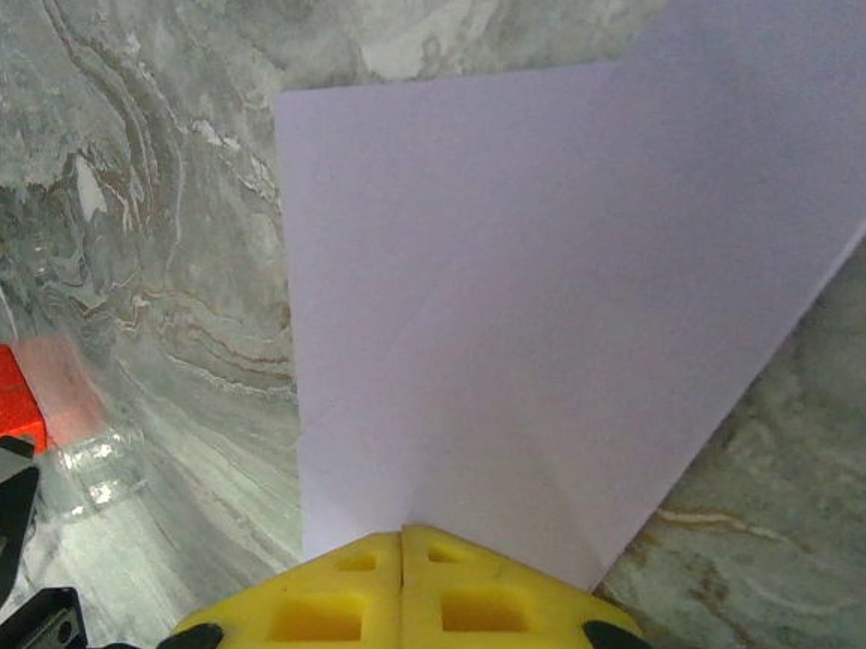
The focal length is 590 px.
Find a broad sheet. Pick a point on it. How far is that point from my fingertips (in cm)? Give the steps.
Where the fingertips would meet: at (403, 559), depth: about 9.3 cm
Broad sheet: at (545, 277), depth: about 6.4 cm
Ahead = object depth - fingertip depth = 6.4 - 9.3 = -2.9 cm
Right of the fingertips: about 1.5 cm
Down from the fingertips: about -4.2 cm
Straight-line distance = sqrt(ahead^2 + right^2 + down^2) = sqrt((-2.9)^2 + 1.5^2 + (-4.2)^2) = 5.3 cm
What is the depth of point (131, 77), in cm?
12.6
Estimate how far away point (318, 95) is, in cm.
8.3
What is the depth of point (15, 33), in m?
0.177
